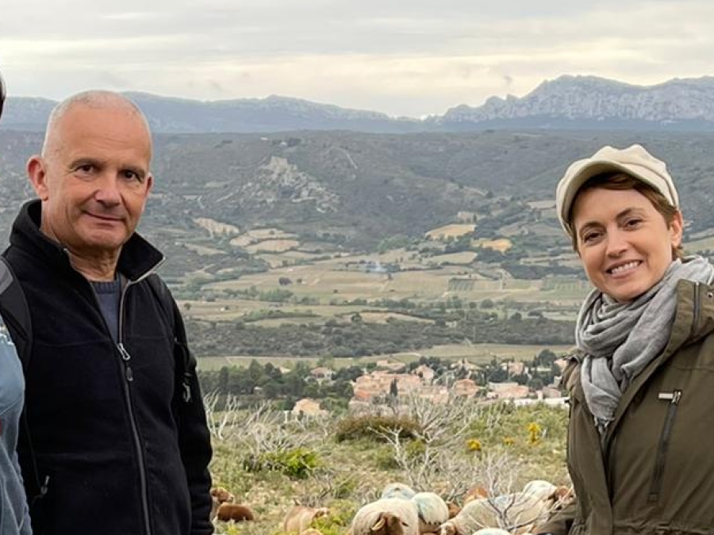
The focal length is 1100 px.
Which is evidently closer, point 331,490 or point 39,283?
point 39,283

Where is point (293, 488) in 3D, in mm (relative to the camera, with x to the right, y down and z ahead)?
(-521, 1829, 9038)

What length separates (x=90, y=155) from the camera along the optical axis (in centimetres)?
286

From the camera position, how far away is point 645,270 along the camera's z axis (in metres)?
2.76

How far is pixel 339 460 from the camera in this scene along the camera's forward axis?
1037cm

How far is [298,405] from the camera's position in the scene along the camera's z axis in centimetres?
1728

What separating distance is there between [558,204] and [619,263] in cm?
23

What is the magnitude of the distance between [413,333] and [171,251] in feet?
88.0

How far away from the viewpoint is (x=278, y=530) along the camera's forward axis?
715 cm

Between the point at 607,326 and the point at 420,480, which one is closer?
the point at 607,326

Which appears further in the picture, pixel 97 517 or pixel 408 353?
pixel 408 353

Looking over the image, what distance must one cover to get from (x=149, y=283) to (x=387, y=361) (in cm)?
4245

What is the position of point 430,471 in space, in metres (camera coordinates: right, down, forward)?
(0.60, 1.66, 8.91)

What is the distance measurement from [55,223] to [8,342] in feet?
1.85

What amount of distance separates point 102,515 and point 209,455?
1.84 feet

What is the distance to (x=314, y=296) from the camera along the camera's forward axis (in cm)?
7770

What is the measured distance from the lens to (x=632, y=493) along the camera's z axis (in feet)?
8.62

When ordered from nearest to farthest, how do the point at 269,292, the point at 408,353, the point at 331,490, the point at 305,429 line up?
the point at 331,490 < the point at 305,429 < the point at 408,353 < the point at 269,292

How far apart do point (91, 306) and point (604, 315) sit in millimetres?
1318

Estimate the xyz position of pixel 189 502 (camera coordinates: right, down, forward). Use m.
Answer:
(-0.47, 0.66, 3.05)

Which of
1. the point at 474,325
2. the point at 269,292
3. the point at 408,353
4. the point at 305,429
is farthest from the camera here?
the point at 269,292

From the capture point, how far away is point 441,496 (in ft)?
26.2

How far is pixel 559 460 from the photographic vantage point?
9.96 metres
